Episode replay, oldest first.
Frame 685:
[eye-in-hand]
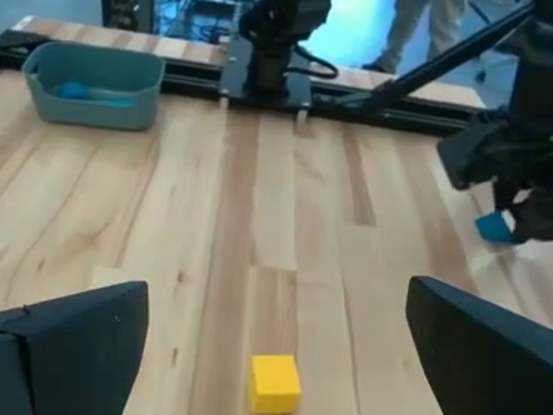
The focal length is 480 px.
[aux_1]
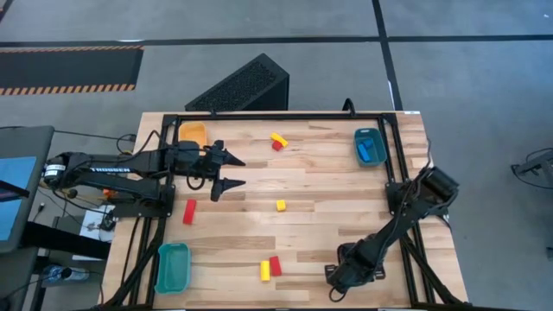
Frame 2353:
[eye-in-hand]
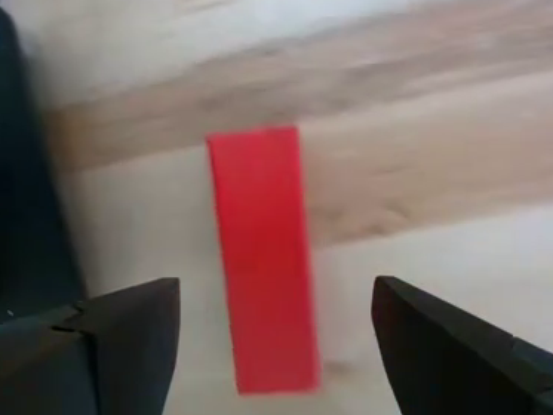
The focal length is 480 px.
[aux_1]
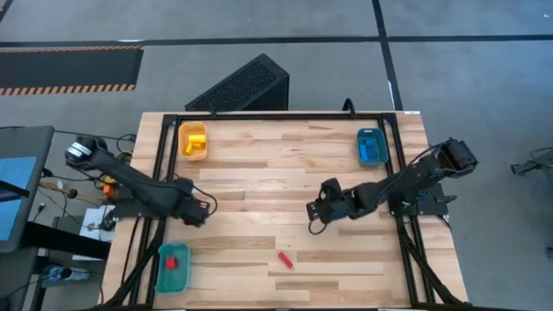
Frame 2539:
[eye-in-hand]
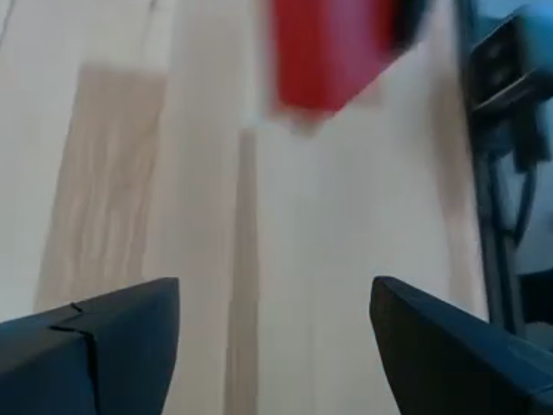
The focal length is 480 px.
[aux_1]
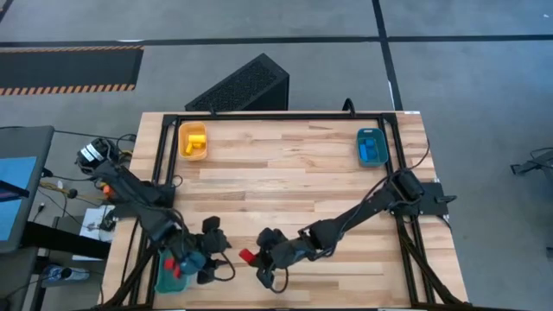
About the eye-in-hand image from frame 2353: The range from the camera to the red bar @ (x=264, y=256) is 6.4 inches.
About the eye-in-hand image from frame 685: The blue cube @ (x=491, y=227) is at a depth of 21.3 inches.
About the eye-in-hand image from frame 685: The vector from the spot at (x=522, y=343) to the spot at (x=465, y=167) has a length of 16.3 inches.
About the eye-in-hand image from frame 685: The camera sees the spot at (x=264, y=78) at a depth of 25.4 inches.
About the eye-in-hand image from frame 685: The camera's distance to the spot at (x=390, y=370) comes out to 15.1 inches.
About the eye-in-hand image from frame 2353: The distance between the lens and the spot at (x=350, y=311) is 7.1 inches.
